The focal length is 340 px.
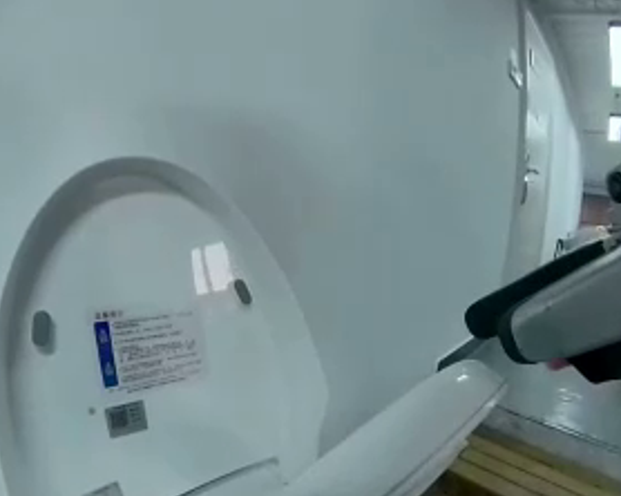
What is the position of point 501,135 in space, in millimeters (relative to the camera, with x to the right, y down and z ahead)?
(907, -578, 1554)

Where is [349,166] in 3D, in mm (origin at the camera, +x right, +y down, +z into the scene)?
(86, -183, 768)

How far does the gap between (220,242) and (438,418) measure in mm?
421

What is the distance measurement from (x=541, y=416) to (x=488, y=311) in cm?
121.7

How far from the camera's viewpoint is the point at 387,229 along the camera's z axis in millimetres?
900

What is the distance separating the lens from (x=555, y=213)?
2.83 meters

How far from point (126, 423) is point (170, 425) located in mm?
61

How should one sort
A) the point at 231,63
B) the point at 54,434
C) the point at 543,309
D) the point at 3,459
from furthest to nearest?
the point at 231,63
the point at 54,434
the point at 3,459
the point at 543,309

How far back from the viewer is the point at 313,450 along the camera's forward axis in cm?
47.4

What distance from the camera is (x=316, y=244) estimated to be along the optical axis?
71.3cm

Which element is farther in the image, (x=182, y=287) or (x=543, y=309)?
(x=182, y=287)

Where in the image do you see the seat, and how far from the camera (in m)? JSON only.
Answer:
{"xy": [345, 463], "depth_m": 0.086}

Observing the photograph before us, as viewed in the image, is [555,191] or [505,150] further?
[555,191]

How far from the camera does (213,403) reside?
428 millimetres

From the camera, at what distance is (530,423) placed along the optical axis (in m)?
0.98

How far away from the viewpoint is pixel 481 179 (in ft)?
4.54

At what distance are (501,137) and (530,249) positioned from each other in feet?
3.64

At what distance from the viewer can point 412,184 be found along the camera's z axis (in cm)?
97.1
